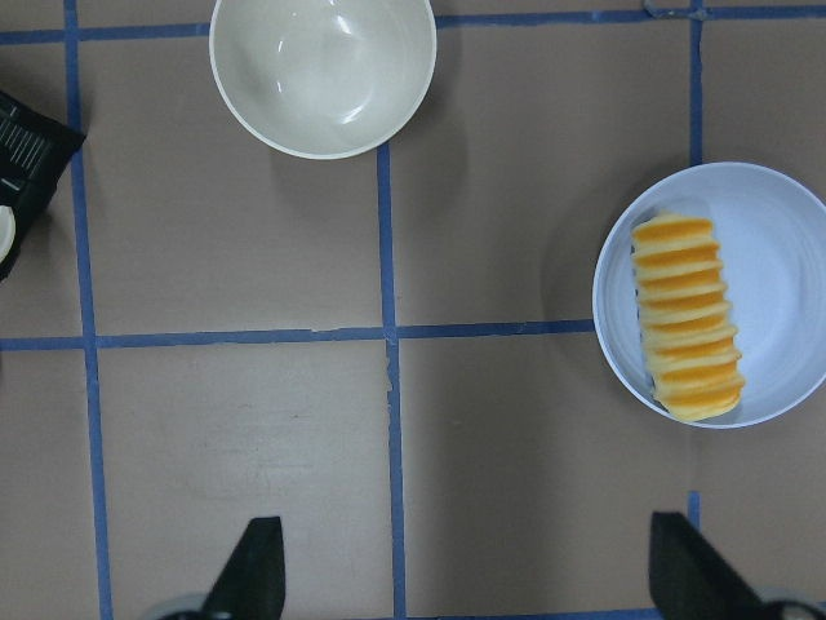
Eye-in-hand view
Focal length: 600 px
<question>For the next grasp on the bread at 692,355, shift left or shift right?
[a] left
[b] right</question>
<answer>[b]</answer>
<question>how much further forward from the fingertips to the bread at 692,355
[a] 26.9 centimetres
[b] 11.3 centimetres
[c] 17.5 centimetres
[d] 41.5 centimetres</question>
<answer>[a]</answer>
